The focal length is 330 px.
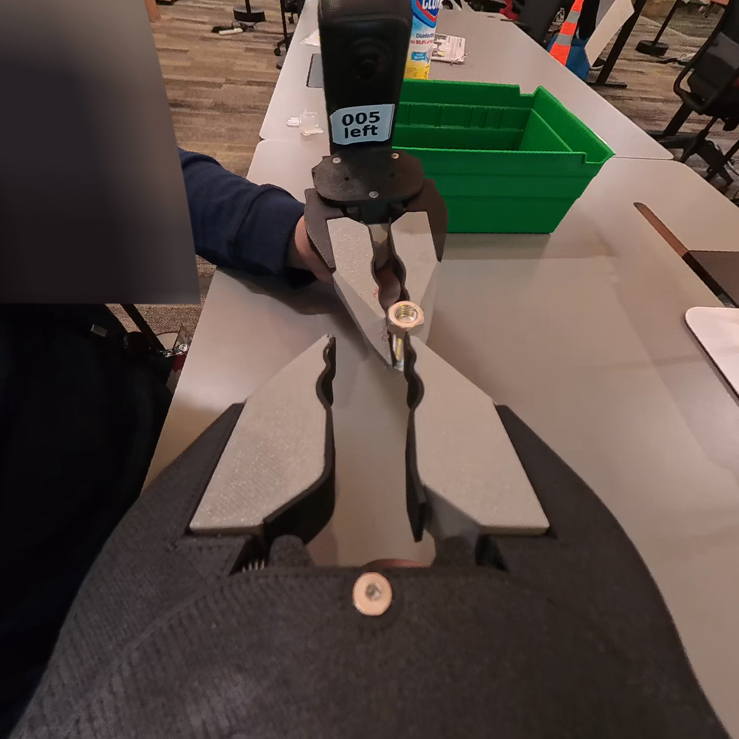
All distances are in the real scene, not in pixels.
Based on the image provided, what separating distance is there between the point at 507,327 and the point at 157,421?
383mm

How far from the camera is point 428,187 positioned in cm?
21.9

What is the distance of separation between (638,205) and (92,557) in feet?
2.62

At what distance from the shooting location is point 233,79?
2.80 metres

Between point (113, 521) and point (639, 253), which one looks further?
point (639, 253)

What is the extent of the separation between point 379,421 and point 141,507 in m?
0.21

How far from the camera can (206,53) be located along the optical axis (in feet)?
10.30

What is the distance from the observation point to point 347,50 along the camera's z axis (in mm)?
163

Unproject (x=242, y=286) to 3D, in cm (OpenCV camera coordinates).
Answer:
(-13.4, -8.8, 34.7)

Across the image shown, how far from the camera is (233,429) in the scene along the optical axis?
0.280 ft

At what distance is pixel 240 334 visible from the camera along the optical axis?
0.31 meters

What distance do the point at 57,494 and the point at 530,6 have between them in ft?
8.96

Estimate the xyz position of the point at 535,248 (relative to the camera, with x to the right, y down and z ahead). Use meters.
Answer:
(0.213, -0.156, 0.419)

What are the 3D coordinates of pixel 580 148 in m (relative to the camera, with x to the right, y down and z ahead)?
(0.257, -0.269, 0.395)

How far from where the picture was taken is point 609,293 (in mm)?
378

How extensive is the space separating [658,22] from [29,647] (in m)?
8.04

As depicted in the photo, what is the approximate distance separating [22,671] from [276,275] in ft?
1.31

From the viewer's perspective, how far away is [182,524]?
0.06m

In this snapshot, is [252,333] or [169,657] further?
[252,333]

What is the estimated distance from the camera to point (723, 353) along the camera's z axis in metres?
0.33

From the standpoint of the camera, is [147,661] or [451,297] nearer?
[147,661]

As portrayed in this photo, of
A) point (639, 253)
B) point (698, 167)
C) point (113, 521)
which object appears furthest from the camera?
point (698, 167)

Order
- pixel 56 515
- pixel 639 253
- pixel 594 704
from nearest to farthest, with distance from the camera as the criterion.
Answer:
pixel 594 704 → pixel 56 515 → pixel 639 253
